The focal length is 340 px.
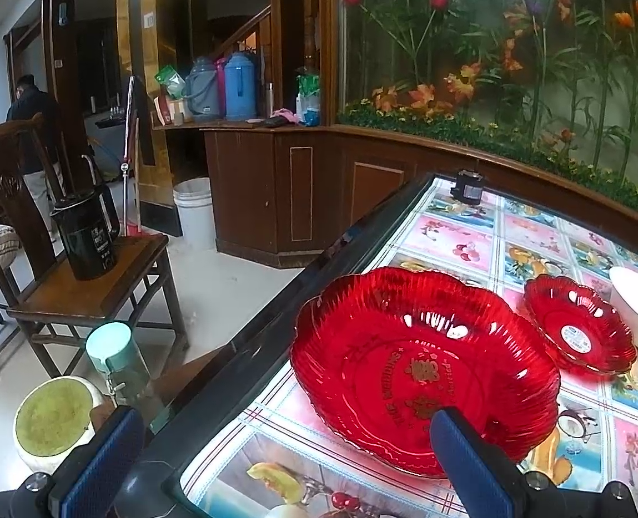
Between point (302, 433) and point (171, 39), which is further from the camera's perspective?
point (171, 39)

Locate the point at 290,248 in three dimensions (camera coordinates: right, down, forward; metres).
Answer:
(-0.142, -0.054, 1.696)

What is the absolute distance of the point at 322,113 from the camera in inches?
56.19

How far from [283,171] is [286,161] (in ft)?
0.166

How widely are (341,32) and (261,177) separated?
0.779 meters

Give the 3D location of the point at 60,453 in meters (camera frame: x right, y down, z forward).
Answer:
(-0.519, 0.376, 0.456)

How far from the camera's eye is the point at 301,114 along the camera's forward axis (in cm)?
144.5

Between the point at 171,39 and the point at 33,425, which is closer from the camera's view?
the point at 33,425

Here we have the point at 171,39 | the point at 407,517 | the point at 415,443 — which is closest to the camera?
the point at 407,517

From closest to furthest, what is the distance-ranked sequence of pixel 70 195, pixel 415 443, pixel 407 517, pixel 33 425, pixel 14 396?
pixel 407 517 < pixel 415 443 < pixel 33 425 < pixel 70 195 < pixel 14 396

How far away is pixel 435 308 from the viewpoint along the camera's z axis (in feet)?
0.987

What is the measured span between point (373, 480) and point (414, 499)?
0.029 m

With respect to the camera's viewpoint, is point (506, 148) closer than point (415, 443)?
No

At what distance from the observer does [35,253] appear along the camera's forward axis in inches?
30.44

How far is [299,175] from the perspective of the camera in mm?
1538

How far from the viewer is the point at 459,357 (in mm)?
269

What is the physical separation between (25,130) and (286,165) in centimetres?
107.8

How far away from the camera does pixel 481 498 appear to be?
64 millimetres

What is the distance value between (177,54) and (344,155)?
1217 millimetres

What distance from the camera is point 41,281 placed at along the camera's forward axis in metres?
0.778

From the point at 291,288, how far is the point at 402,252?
159 millimetres

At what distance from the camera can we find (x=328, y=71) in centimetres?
133.8

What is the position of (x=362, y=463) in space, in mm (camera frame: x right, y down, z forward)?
(30, 124, 182)
